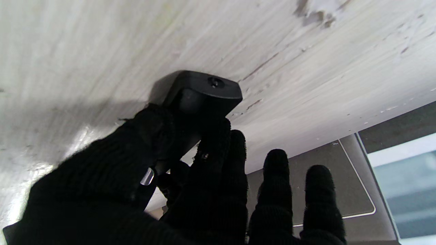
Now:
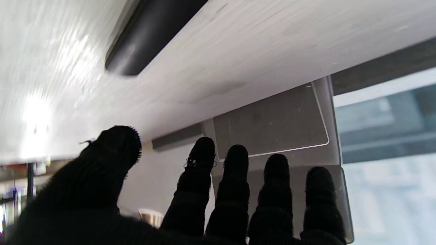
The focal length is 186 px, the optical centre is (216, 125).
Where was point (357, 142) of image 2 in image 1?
[413, 209]
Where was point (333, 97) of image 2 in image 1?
[368, 155]
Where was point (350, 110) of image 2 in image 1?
[392, 169]
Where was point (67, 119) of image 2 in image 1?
hidden
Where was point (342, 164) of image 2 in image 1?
[400, 240]
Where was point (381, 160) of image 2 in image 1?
out of view
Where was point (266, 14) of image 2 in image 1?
[302, 101]
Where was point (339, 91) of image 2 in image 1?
[373, 147]
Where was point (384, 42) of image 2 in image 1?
[420, 100]
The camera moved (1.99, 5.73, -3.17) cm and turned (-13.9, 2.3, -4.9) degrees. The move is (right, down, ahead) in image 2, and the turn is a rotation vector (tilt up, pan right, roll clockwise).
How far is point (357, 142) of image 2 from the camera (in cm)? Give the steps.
In image 1: (413, 209)
Lens distortion: too large to triangulate
Estimated depth ≈ 39.3 cm
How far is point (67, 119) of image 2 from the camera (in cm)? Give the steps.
In image 1: hidden, so can't triangulate
Estimated depth ≈ 34.8 cm
